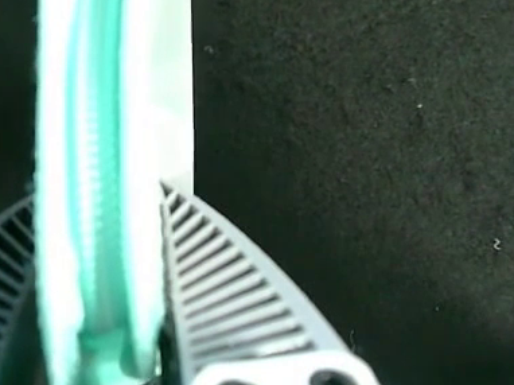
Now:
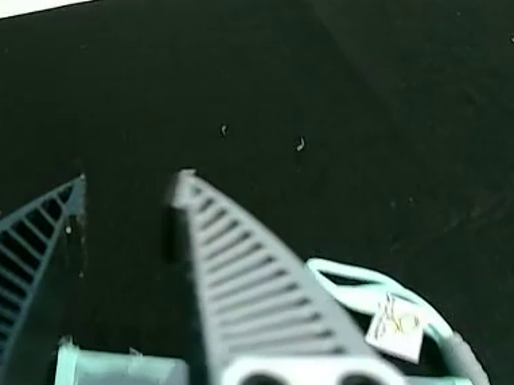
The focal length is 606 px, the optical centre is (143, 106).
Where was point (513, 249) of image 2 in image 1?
out of view
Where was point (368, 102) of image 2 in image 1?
out of view
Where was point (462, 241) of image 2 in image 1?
out of view
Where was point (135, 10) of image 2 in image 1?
out of view
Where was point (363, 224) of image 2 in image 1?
out of view
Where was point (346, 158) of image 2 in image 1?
out of view
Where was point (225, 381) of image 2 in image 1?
on the gripper
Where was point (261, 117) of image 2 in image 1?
out of view
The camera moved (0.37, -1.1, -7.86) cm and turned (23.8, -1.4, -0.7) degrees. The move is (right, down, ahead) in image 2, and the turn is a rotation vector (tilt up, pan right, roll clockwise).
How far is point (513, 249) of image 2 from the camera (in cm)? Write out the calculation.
In image 1: out of view, so can't triangulate
Estimated depth ≈ 40.9 cm
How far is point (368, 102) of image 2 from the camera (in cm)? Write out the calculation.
In image 1: out of view, so can't triangulate
Estimated depth ≈ 51.2 cm
